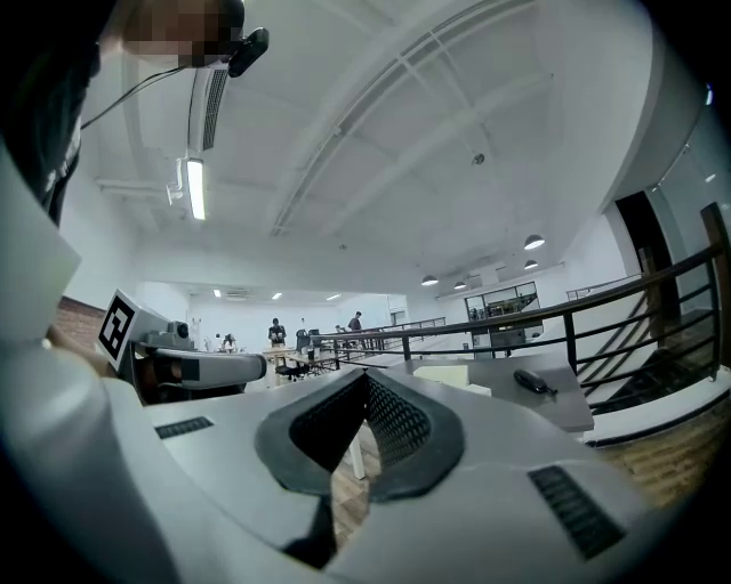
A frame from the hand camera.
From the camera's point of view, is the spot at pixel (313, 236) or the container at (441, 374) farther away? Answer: My answer is the spot at pixel (313, 236).
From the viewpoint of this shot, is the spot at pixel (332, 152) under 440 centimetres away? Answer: yep
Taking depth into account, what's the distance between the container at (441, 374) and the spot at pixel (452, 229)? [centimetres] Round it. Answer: Looks like 513 centimetres.
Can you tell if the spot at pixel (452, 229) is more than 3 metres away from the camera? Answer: yep
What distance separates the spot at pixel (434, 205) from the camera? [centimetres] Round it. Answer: It's roughly 380 centimetres from the lens.
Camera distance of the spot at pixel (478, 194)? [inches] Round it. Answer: Roughly 132 inches from the viewpoint.
